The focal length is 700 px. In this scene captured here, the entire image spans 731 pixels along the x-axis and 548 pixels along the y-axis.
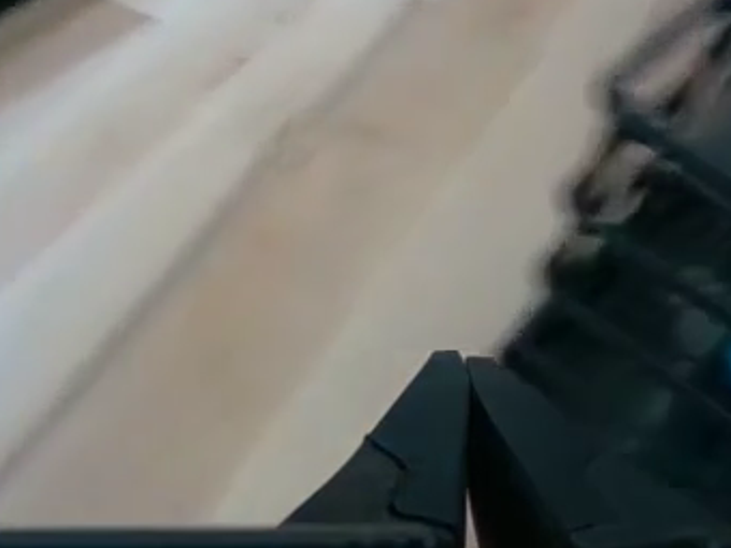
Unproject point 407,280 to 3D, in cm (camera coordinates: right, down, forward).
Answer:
(1.5, 0.2, 24.5)

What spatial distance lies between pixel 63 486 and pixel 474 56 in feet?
0.83

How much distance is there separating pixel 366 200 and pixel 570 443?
0.20 m

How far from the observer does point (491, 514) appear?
8.5cm

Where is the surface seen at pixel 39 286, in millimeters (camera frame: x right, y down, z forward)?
(-110, 4, 240)

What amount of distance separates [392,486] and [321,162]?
0.747 feet

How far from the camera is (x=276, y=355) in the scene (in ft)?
0.74

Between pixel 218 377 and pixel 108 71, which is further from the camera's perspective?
pixel 108 71

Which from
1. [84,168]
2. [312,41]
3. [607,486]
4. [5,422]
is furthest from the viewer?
[312,41]

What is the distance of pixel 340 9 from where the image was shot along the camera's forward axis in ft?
1.17

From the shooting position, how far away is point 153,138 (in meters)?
0.29

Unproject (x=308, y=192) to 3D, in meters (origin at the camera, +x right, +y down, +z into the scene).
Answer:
(-0.022, -0.032, 0.272)

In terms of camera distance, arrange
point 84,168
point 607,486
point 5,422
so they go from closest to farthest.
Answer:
point 607,486 < point 5,422 < point 84,168

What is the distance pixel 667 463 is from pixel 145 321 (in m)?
0.17

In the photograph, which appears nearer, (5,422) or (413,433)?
(413,433)

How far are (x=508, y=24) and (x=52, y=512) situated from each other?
0.30 metres

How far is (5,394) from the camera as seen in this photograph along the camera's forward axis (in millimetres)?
215

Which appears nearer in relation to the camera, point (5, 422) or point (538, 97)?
point (5, 422)

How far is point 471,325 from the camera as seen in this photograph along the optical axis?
233 millimetres

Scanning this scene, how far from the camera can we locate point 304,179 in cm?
27.6

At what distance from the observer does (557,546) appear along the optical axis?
0.06 m

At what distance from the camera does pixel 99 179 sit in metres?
0.27
